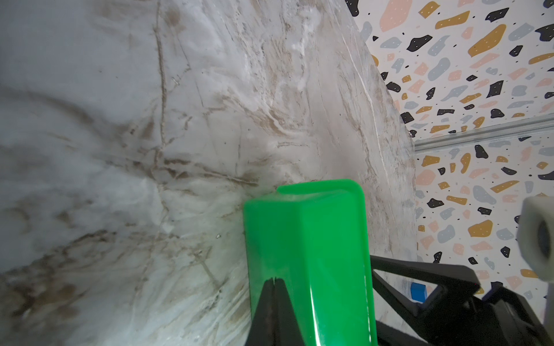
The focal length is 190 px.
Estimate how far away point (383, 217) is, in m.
0.410
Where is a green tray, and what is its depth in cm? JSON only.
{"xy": [304, 224], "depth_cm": 10.2}
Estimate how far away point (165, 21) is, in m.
0.132
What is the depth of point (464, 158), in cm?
65.5
